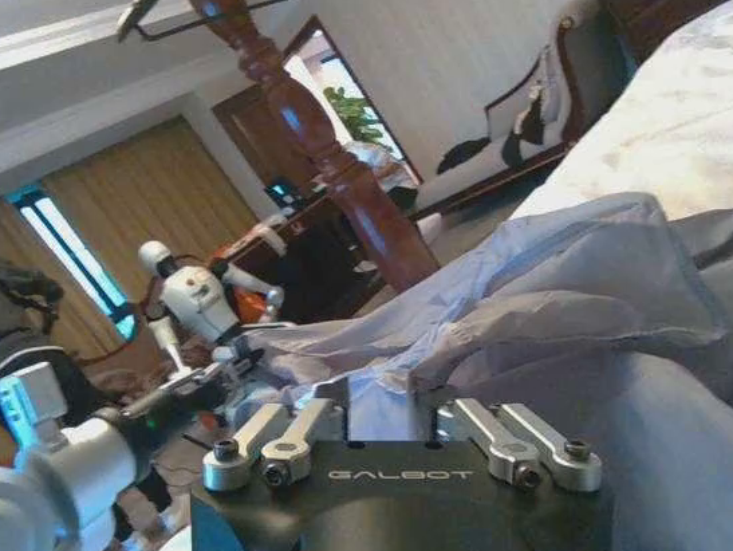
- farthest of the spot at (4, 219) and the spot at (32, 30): spot at (4, 219)
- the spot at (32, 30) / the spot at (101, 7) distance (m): 0.46
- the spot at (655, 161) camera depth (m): 0.64
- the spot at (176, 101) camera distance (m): 4.81
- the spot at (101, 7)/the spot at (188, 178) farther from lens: spot at (188, 178)
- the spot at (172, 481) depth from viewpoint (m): 2.80
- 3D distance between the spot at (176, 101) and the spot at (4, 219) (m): 1.78
